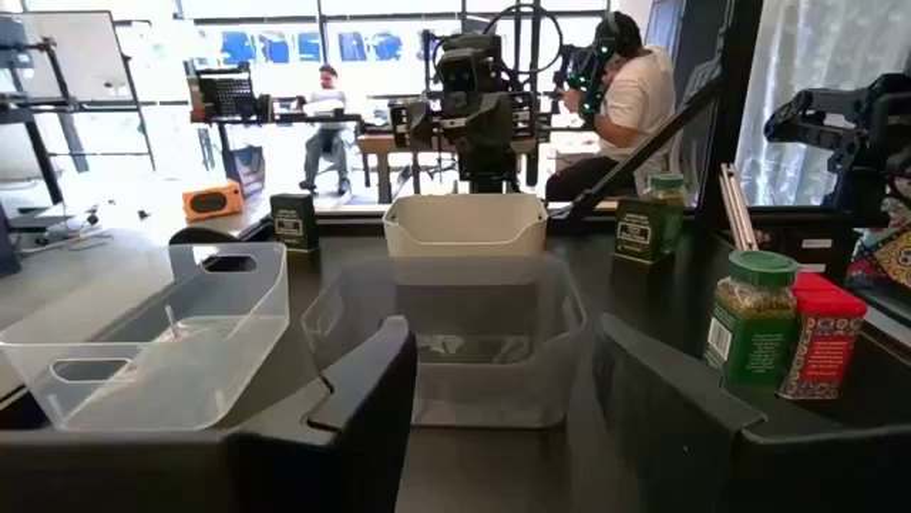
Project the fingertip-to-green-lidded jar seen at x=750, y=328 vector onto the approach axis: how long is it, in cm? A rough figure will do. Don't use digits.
twenty-two centimetres
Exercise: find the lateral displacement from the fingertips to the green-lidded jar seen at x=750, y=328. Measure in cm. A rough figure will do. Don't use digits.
twenty-two centimetres to the right
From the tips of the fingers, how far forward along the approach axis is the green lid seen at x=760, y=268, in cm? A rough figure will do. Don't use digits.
twenty-three centimetres
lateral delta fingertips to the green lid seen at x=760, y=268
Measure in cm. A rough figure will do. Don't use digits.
twenty-two centimetres to the right
